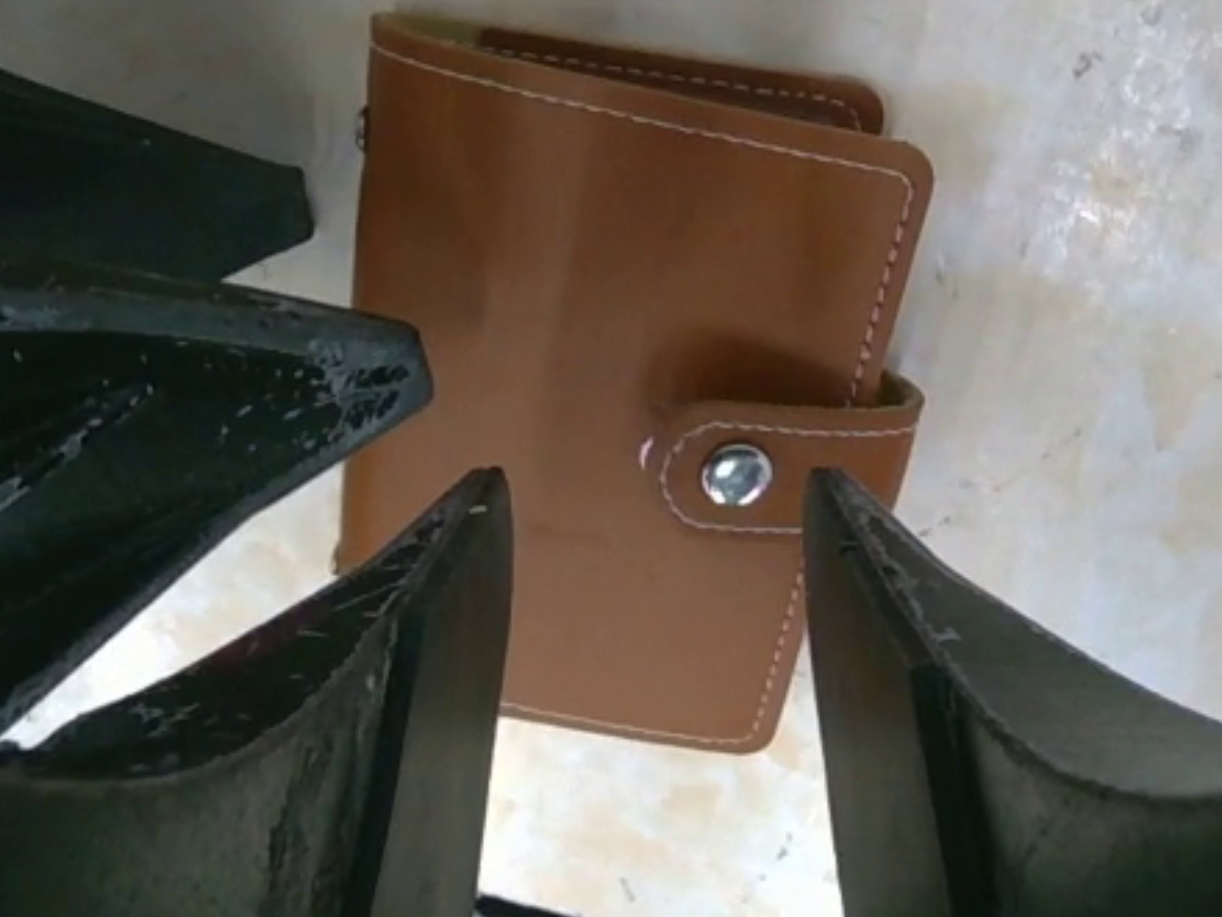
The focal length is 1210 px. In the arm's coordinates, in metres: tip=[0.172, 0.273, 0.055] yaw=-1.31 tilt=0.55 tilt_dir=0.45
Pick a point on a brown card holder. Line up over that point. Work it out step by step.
Brown card holder: pixel (642, 215)
Where the gripper would land: (674, 434)
Gap right in the image ~ -0.006 m
Gap up in the image ~ 0.029 m
Image right, in the arm's axes = (cos(yaw), sin(yaw)) = (cos(-1.31), sin(-1.31)) = (0.258, -0.966)
Image up, in the arm's axes = (-sin(yaw), cos(yaw)) = (0.966, 0.258)
Move = gap right * image right + gap up * image up = -0.006 * (0.258, -0.966) + 0.029 * (0.966, 0.258) = (0.026, 0.013) m
New position = tip + move = (0.172, 0.273) + (0.026, 0.013) = (0.198, 0.286) m
Length of the move = sqrt(0.026**2 + 0.013**2) = 0.029 m
Lined up already (within 0.02 m)? 0.029 >= 0.02, so no
